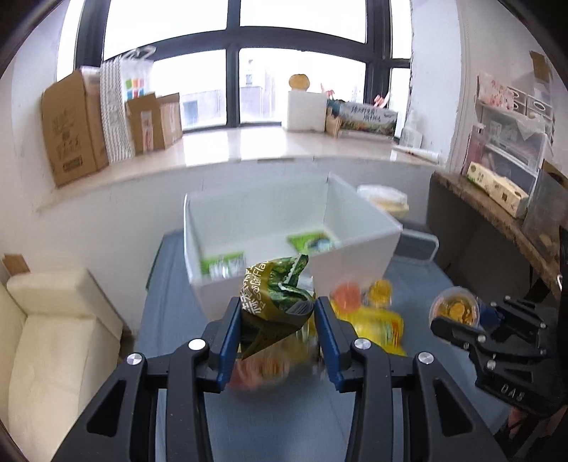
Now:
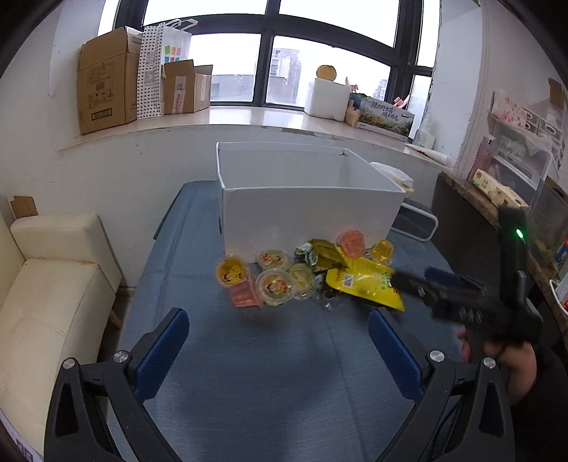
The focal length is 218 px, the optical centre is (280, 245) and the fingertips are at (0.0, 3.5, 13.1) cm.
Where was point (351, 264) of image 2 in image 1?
[348, 320]
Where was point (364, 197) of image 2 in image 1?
[355, 249]
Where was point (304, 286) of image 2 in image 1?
[298, 357]
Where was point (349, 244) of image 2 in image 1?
[343, 298]
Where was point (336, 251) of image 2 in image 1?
[329, 307]
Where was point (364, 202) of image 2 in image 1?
[355, 254]
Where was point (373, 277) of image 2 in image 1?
[374, 331]
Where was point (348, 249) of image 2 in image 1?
[342, 303]
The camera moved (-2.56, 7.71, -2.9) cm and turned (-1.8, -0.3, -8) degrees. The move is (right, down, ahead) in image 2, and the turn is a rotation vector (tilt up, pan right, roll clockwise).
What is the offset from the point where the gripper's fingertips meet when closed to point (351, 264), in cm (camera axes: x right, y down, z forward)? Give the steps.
Match in image 1: (348, 320)
Lens distortion: too large to triangulate
Estimated depth ≈ 29.7 cm
Right of the camera ≈ 10.1 cm
Down from the camera ≈ 2.7 cm
Offset = (right, down, depth) - fingertips = (10.1, 2.7, 29.7) - (0.0, 3.5, 13.1) = (10.1, -0.8, 16.6) cm
Is that point where the fingertips would close? no
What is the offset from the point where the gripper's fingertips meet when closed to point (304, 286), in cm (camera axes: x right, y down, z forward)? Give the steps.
Match in image 1: (298, 357)
Lens distortion: too large to triangulate
Estimated depth ≈ 26.7 cm
Right of the camera = (x - centre x) · depth / focal length = (304 - 280) · 26.7 / 218 = 2.9 cm
Down from the camera = (y - centre y) · depth / focal length = (286 - 245) · 26.7 / 218 = 5.0 cm
Offset = (right, down, depth) - fingertips = (2.9, 5.0, 26.7) - (0.0, 3.5, 13.1) = (2.9, 1.5, 13.6) cm
Is that point where the fingertips would close? no
